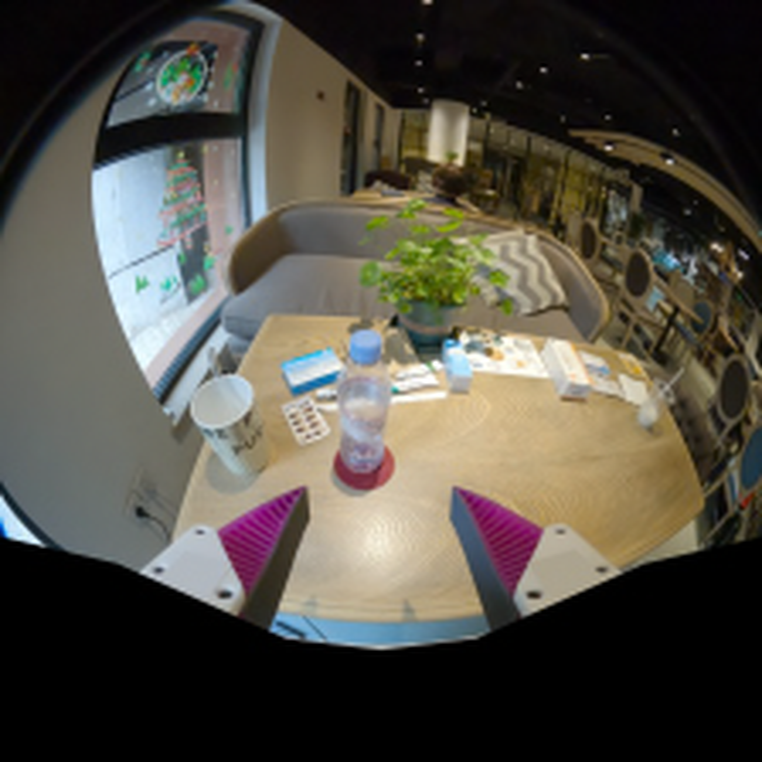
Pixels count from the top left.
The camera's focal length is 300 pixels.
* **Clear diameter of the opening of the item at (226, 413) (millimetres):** 84
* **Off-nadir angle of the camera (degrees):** 46
